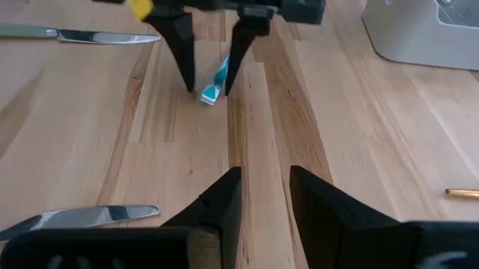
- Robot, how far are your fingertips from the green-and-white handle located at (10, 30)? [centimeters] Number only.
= 35.9
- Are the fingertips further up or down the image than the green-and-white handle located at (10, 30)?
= down
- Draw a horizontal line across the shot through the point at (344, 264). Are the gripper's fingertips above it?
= yes
